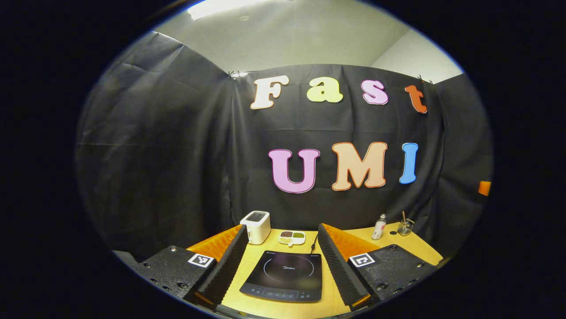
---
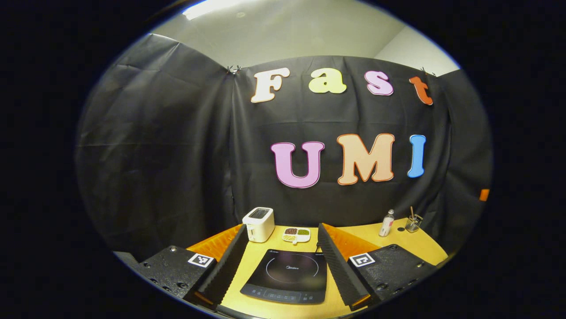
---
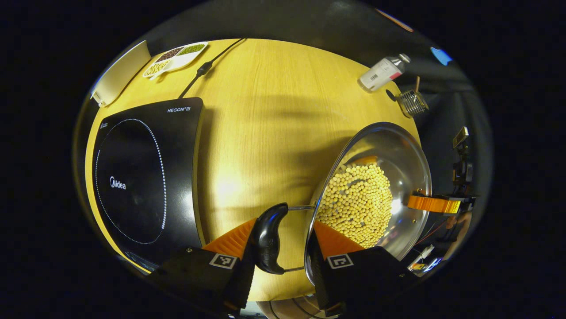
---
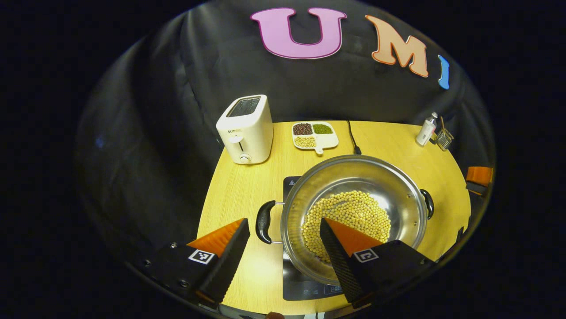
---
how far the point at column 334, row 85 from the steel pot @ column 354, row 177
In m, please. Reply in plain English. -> Best guess: 0.404 m.
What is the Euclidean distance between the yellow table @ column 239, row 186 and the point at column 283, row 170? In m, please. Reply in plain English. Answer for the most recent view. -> My estimate is 0.141 m.
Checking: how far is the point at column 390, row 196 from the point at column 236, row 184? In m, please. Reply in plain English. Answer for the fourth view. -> It's about 0.392 m.
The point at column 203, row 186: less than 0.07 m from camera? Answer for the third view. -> No
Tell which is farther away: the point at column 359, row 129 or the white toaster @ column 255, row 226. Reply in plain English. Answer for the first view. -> The point at column 359, row 129 is farther.
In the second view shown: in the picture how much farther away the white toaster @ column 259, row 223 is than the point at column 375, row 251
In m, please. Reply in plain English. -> Roughly 0.539 m.
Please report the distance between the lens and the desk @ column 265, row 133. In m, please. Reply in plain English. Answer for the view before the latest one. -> Depth: 0.179 m.
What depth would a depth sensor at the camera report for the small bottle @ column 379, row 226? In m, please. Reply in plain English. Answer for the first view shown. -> The depth is 0.592 m.
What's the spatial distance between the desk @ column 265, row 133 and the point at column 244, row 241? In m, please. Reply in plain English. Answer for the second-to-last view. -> They're about 0.143 m apart.
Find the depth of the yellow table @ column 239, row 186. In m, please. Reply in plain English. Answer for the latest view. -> 0.380 m.
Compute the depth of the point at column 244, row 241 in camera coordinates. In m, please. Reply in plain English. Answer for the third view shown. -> Roughly 0.091 m.
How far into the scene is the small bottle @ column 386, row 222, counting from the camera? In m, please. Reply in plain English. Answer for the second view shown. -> Its depth is about 0.550 m.
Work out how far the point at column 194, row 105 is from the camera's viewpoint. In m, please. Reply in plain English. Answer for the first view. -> It's 0.608 m away.
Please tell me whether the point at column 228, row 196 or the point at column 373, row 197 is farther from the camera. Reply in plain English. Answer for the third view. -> The farther one is the point at column 373, row 197.
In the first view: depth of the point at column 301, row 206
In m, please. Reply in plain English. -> It's 0.868 m away.
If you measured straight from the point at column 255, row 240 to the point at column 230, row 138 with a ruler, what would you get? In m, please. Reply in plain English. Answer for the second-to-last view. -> It's about 0.135 m.
